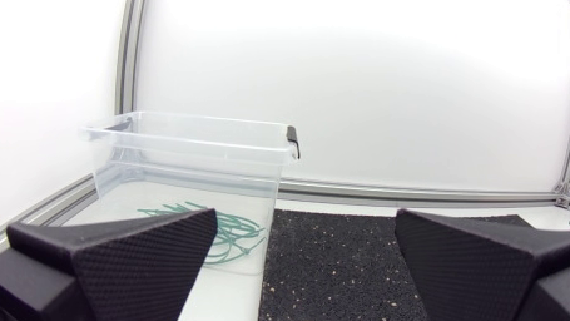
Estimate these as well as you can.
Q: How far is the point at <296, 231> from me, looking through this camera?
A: Roughly 45.4 cm
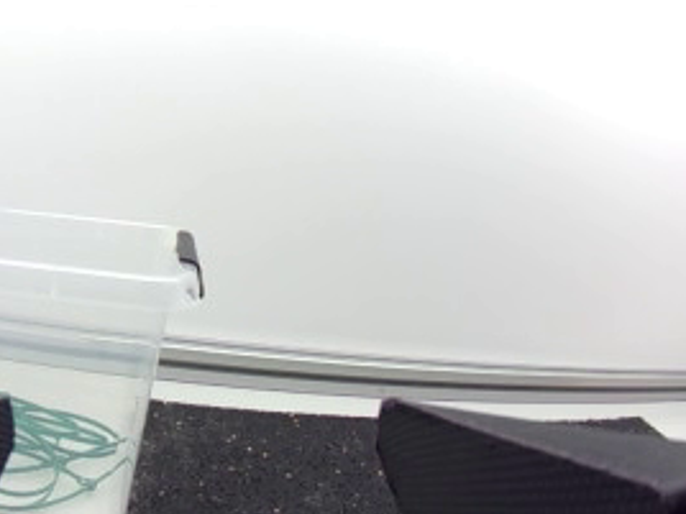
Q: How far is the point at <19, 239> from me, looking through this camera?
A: Roughly 39.9 cm
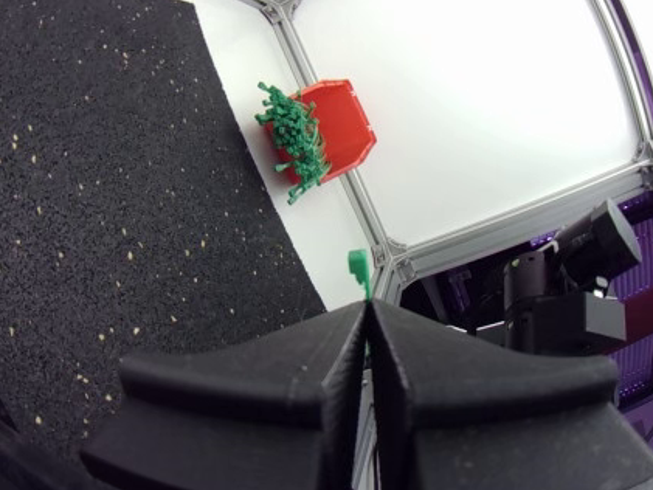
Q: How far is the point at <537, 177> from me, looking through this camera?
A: Roughly 70.9 cm
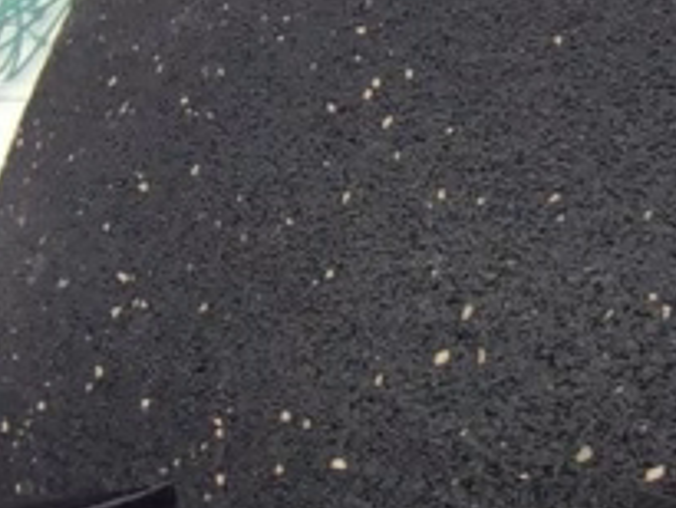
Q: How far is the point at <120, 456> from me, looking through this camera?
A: Roughly 34.7 cm
